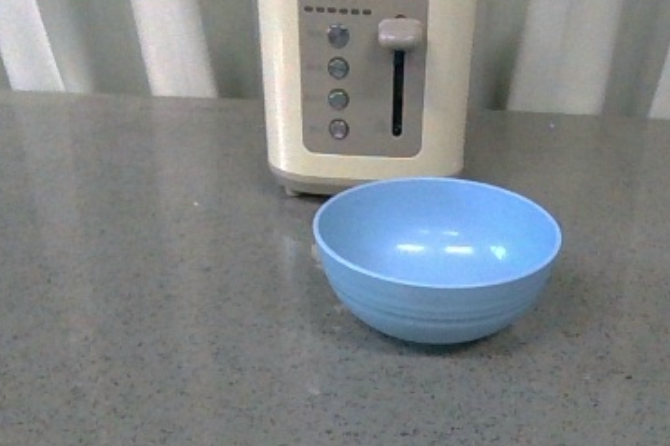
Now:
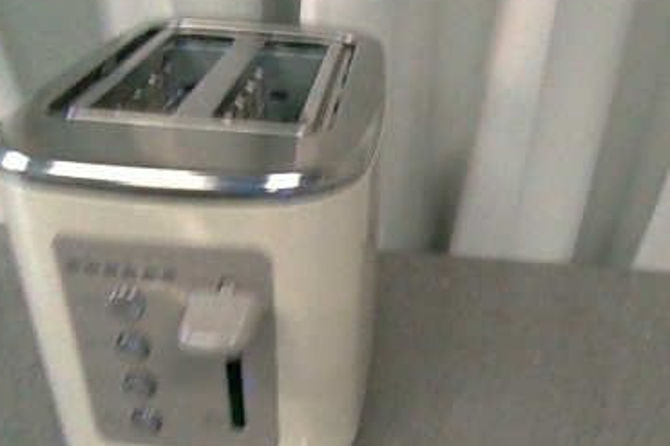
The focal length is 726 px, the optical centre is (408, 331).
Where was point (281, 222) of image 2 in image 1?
out of view
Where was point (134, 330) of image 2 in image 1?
[341, 54]
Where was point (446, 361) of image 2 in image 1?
[513, 158]
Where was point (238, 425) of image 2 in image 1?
[397, 130]
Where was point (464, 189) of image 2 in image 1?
[518, 53]
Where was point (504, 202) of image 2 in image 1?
[549, 62]
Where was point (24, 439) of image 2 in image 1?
[234, 184]
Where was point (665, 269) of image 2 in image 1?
out of view
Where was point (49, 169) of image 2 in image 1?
out of view
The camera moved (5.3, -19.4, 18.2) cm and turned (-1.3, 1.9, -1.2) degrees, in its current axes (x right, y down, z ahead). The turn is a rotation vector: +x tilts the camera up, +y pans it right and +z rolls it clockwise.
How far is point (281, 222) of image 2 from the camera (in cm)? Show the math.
Match in image 1: out of view, so can't triangulate
Estimated depth: about 26.3 cm
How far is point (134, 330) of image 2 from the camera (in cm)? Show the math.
Match in image 1: (341, 54)
Lens distortion: small
With the camera's turn undone = (341, 54) rotated by (1.3, -1.9, 1.2) degrees = (322, 32)
Disparity in y = 32 - 330 = -298 px
Pixels from centre = 32 - 331 = -299 px
Depth = (focal length * move down - pixels from centre * move ahead) / disparity = (726 * (-19.4) - (-299) * 18.2) / (-298) = (-14084.4 - (-5441.8)) / (-298) = -8642.6 / (-298) = 29.0 cm
